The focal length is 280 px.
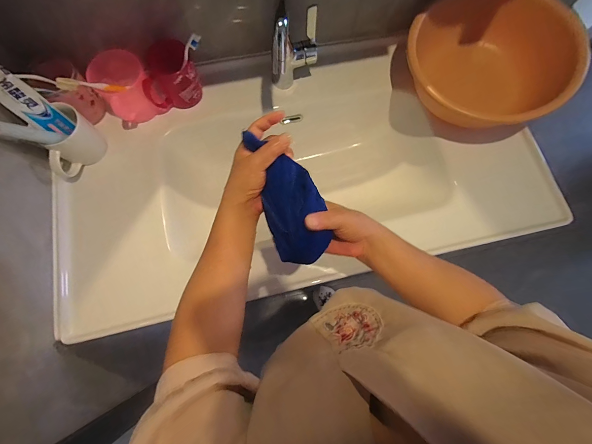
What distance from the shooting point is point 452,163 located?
0.616m

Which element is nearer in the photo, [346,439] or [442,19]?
[346,439]

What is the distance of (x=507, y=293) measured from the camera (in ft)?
5.426

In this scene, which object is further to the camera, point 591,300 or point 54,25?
point 591,300

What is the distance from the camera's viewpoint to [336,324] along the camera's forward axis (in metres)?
0.389

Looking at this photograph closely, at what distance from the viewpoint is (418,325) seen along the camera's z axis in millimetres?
291

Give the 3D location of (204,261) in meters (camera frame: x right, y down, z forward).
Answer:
(-0.112, 0.048, 0.340)

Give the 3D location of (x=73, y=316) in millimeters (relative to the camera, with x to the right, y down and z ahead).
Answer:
(-386, 165, 485)

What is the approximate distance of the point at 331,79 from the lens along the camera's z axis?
653 millimetres

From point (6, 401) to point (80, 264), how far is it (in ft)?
0.697

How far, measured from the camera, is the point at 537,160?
23.09 inches

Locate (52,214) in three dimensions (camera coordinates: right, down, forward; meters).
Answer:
(-0.450, -0.014, 0.515)

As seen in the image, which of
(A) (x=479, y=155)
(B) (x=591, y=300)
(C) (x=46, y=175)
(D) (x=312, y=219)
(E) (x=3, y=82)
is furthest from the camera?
(B) (x=591, y=300)

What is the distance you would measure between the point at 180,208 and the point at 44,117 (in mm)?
271

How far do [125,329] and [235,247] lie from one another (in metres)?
0.315

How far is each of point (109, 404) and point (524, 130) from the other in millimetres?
1031

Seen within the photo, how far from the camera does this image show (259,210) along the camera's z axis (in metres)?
0.370

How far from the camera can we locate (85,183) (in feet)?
1.823

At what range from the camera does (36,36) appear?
0.466 meters

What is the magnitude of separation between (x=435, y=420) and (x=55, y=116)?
0.696m

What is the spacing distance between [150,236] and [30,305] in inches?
7.83

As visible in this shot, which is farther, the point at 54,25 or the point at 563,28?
the point at 563,28

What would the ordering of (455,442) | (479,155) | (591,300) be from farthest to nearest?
(591,300), (479,155), (455,442)
